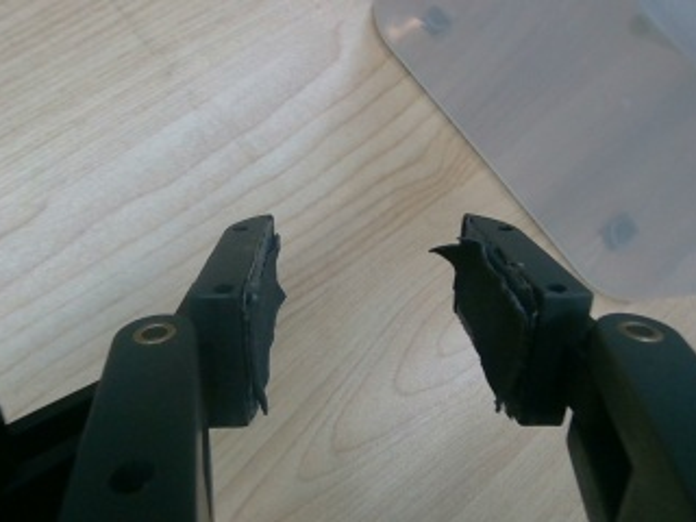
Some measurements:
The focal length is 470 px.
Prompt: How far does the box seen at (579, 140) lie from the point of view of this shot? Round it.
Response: About 21 centimetres from the camera.

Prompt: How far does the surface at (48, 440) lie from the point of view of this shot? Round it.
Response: About 7 centimetres from the camera.

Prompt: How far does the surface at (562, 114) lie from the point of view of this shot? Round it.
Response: About 21 centimetres from the camera.

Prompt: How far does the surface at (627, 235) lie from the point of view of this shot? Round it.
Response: About 20 centimetres from the camera.

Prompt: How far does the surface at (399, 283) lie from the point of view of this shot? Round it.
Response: About 18 centimetres from the camera.

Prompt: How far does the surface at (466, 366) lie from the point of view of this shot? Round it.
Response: About 18 centimetres from the camera.

